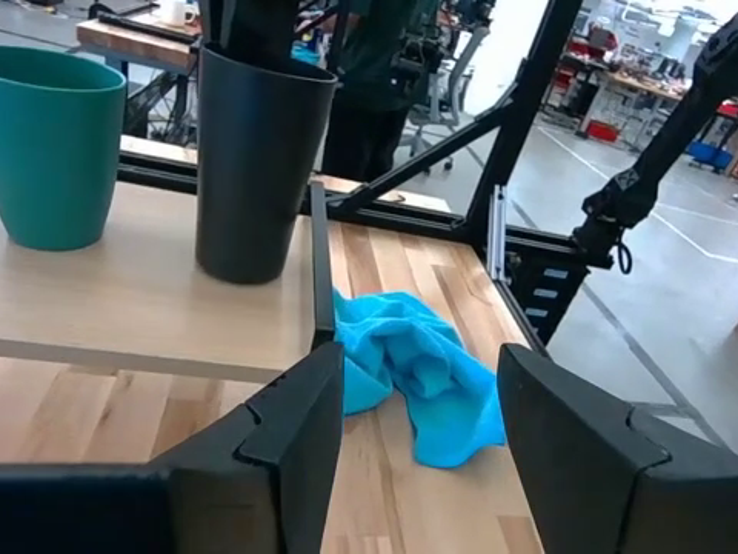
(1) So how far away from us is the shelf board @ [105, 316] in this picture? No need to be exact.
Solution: ~11 inches
